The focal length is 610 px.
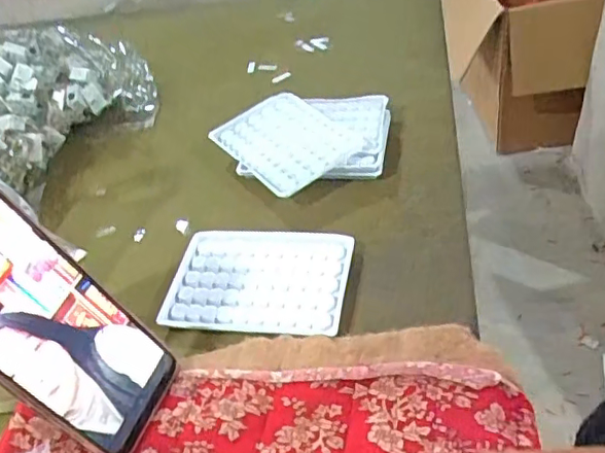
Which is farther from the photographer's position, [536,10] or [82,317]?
[536,10]

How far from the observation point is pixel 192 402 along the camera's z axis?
382 mm

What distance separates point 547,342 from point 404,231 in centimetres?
96.3

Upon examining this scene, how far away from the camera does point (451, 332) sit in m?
0.387

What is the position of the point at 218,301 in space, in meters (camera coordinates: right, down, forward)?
(-0.061, 0.054, 0.443)

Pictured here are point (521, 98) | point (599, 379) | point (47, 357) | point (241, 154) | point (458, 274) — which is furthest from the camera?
point (521, 98)

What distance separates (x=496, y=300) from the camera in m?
1.379

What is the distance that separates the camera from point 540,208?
5.235ft

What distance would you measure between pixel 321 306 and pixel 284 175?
0.147 metres

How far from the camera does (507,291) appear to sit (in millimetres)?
1394

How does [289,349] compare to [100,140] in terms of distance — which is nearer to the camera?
[289,349]

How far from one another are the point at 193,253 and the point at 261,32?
27.36 inches

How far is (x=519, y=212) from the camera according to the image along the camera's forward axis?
63.35 inches

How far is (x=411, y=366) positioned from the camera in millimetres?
367

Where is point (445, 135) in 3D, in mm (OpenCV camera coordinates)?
(134, -85, 571)

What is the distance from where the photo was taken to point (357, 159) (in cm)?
52.9

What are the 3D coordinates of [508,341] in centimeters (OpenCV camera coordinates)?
(44.5, 24.7, 131.2)

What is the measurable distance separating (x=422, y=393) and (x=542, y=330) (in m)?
1.064

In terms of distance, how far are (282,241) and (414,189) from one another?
126 mm

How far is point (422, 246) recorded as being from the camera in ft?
1.540

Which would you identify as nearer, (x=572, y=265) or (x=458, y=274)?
(x=458, y=274)

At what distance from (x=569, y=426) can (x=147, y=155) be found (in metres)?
0.956

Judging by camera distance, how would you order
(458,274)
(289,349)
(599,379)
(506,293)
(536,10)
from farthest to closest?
(536,10) > (506,293) > (599,379) > (458,274) > (289,349)
